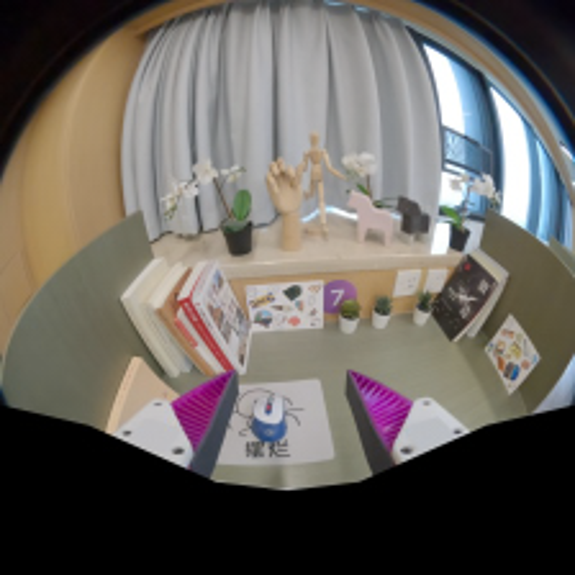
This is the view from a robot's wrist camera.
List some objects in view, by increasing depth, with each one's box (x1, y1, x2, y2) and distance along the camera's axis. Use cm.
- book: [105, 357, 180, 434]; 35.1 cm
- white mouse pad: [218, 380, 334, 465]; 37.3 cm
- blue and white computer mouse: [252, 395, 288, 442]; 37.6 cm
- book: [149, 267, 223, 377]; 40.8 cm
- book: [180, 262, 252, 375]; 45.4 cm
- book: [121, 257, 180, 377]; 49.4 cm
- wooden hand model: [267, 159, 303, 252]; 51.6 cm
- book: [431, 254, 498, 341]; 51.8 cm
- potted white orchid: [162, 159, 252, 254]; 56.0 cm
- wooden mannequin figure: [298, 131, 347, 236]; 57.0 cm
- pink horse figurine: [347, 190, 393, 244]; 59.5 cm
- small potted plant: [413, 290, 431, 326]; 59.7 cm
- small potted plant: [339, 300, 362, 334]; 60.4 cm
- small potted plant: [372, 295, 393, 329]; 61.9 cm
- purple round sign: [323, 280, 357, 313]; 62.2 cm
- sticker sheet: [246, 280, 323, 331]; 62.3 cm

